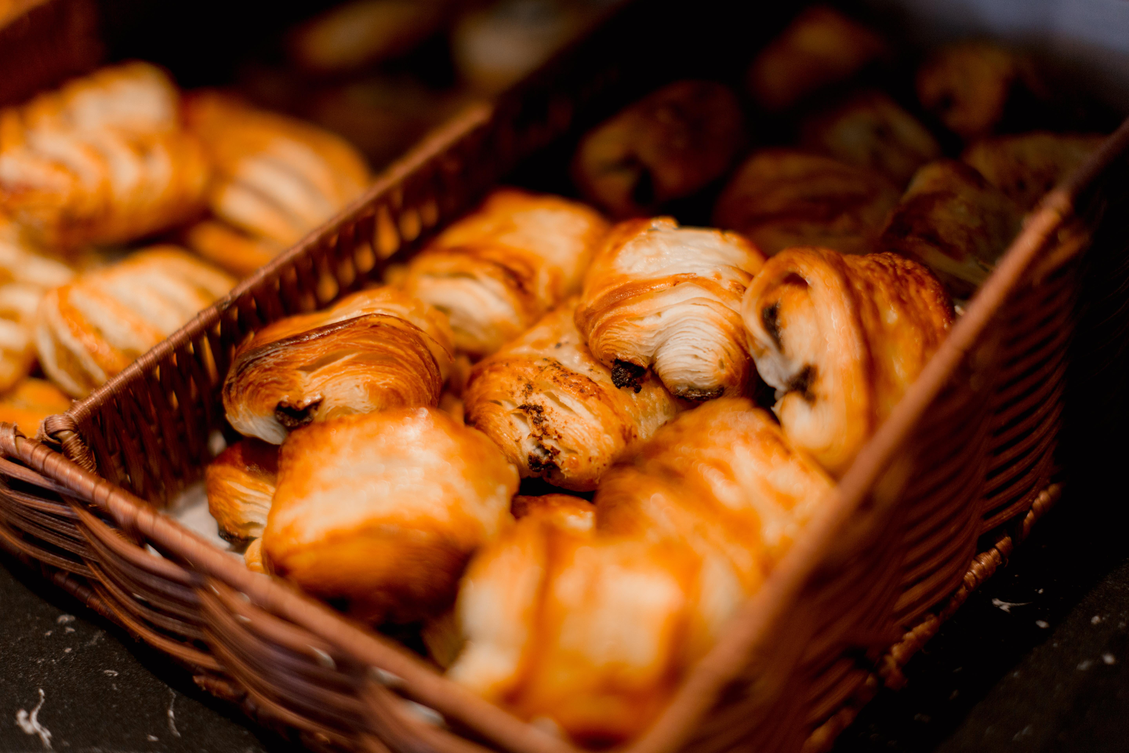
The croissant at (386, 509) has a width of 59 millimeters.
